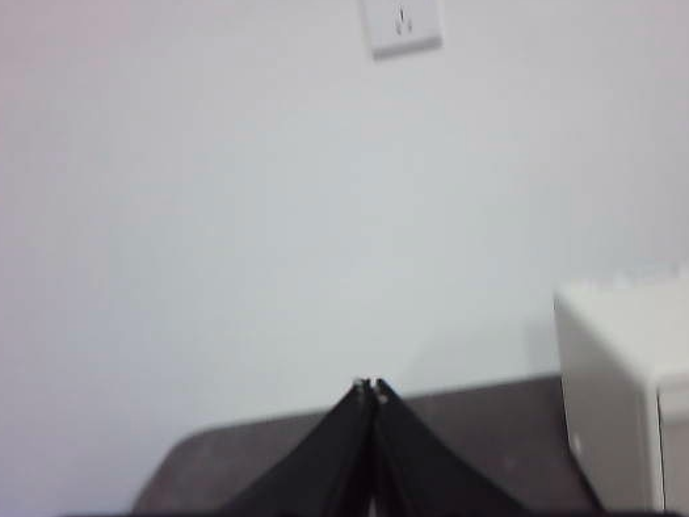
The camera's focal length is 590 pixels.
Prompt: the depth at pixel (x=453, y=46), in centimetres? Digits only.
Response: 72.7

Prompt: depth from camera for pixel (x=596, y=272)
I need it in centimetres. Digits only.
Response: 78.1

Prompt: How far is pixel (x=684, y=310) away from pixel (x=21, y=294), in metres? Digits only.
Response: 0.797

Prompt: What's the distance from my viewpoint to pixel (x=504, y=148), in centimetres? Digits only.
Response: 75.0

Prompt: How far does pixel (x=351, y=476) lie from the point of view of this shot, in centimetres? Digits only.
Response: 9.3

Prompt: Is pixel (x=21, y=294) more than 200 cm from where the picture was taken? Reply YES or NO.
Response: NO

